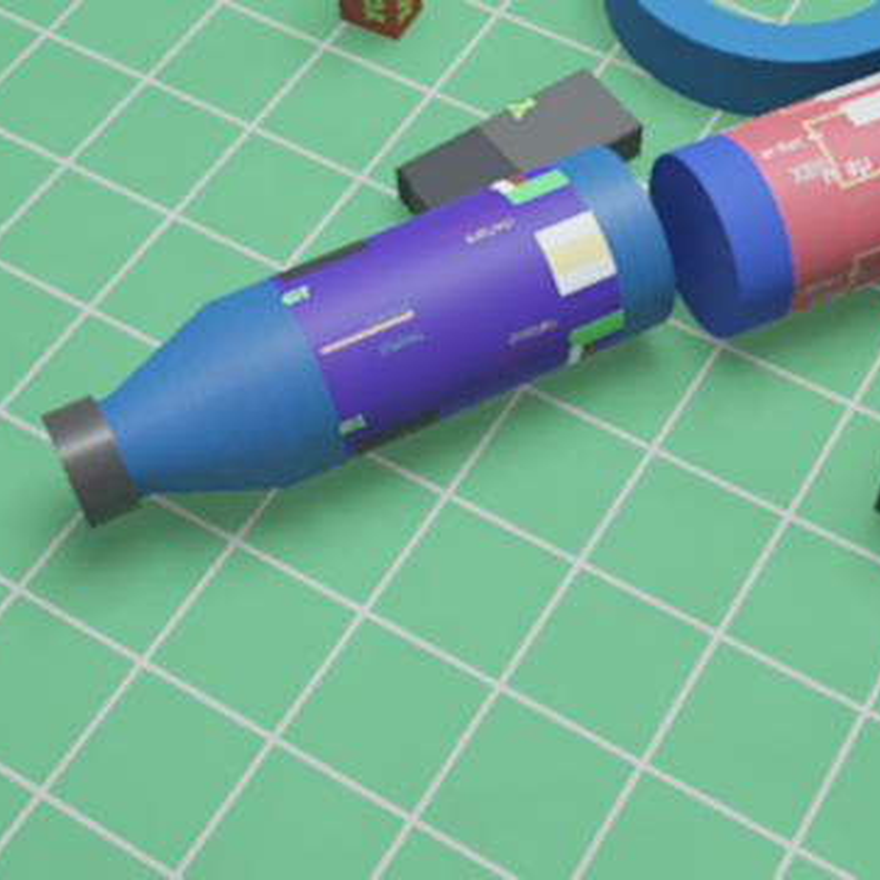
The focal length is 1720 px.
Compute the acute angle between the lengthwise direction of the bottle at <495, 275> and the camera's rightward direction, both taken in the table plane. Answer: 26°
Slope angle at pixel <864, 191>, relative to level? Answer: 38°
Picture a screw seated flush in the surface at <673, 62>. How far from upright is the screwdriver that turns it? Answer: 90°
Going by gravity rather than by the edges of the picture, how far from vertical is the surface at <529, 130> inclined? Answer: 90°
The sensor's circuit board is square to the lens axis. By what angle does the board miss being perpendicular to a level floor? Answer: 58°
